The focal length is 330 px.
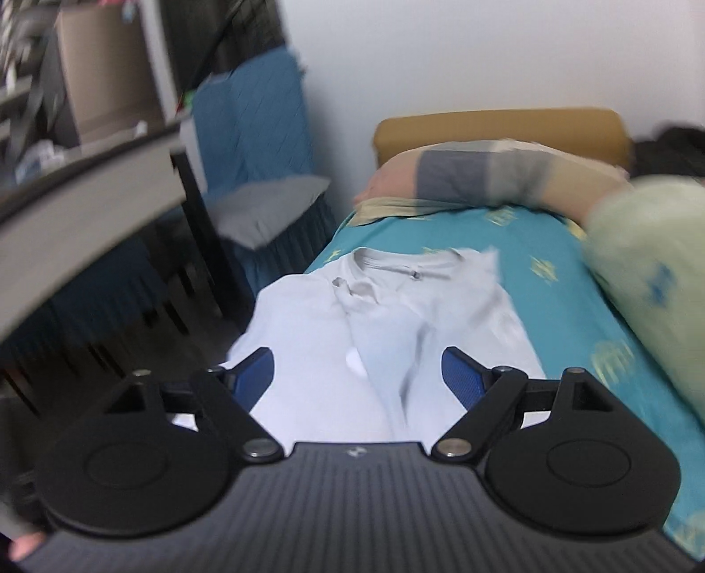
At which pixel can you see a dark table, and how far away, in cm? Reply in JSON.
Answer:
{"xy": [86, 194], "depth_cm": 48.1}

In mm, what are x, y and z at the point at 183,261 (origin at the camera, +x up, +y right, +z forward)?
(111, -778, 1382)

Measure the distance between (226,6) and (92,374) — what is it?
1.811 metres

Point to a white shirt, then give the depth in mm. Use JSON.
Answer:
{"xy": [389, 318], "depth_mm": 411}

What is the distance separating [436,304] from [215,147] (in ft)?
4.368

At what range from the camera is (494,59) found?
78.9 centimetres

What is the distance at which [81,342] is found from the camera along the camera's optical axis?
0.801 metres

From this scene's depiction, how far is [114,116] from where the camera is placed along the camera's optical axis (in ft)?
3.985

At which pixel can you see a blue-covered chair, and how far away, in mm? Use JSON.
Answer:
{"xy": [260, 145], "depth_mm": 1122}

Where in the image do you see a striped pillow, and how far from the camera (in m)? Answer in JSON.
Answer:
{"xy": [500, 176], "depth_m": 0.630}

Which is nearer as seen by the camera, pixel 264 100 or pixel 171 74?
pixel 264 100

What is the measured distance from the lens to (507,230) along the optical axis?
1.906 ft

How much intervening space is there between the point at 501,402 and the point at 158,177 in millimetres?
800

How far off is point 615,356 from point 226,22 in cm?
180.9

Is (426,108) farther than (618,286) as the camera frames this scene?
Yes

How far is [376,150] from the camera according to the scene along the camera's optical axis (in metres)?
0.989

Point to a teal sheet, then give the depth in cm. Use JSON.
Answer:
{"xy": [558, 247], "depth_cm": 49.8}

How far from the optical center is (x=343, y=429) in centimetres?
30.8

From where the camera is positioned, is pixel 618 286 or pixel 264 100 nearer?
pixel 618 286

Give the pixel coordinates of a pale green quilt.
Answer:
(655,265)

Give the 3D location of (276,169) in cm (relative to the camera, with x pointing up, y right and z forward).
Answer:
(42.3, -27.9, 112.9)

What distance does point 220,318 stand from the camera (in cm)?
126.1

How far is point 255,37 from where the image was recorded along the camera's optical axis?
1.142 m
